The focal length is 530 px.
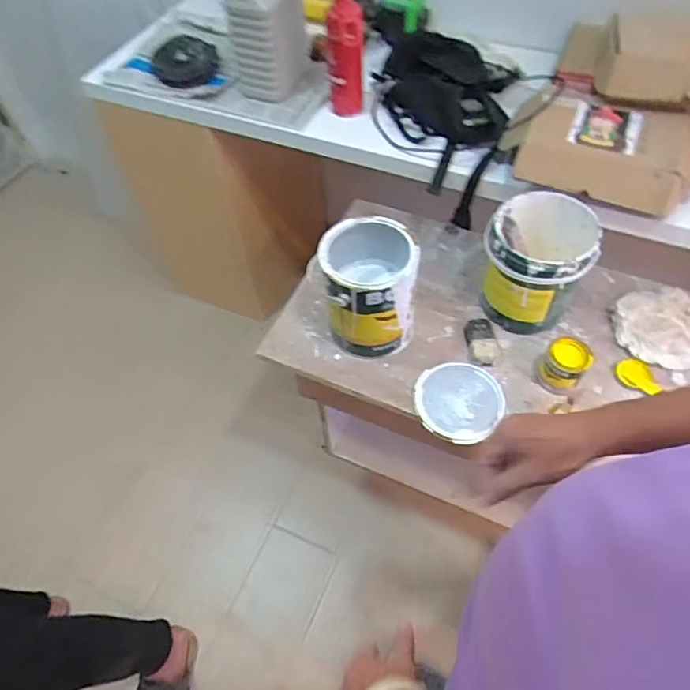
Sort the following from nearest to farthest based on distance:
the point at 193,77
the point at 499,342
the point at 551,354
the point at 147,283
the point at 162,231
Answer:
1. the point at 551,354
2. the point at 499,342
3. the point at 193,77
4. the point at 162,231
5. the point at 147,283

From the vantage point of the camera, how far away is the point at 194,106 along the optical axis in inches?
47.11

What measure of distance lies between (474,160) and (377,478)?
2.997 ft

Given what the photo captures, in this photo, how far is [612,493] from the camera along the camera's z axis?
1.198ft

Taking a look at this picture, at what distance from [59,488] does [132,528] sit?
0.23 meters

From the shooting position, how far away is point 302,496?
155.7 cm

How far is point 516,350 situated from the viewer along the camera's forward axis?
106.2 cm

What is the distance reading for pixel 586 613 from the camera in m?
0.30

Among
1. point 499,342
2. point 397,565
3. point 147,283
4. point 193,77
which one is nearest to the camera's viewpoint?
point 499,342

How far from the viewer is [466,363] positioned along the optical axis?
1009mm

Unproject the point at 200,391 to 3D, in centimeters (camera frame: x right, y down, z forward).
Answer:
(-46.4, 14.8, 169.8)

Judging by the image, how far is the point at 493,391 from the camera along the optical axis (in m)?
0.98

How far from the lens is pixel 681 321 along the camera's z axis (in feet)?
3.48

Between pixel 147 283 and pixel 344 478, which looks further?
pixel 147 283

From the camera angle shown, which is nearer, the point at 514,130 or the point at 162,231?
the point at 514,130

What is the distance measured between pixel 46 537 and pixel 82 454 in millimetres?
237

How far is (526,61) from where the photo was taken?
4.692ft

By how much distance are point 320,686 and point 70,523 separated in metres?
0.82

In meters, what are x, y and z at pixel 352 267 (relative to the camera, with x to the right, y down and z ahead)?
(0.015, -0.153, 1.041)

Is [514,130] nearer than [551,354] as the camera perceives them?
No

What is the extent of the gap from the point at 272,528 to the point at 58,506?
0.61m

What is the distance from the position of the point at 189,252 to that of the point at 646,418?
1.63 m

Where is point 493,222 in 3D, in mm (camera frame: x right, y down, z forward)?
(271, -225, 972)
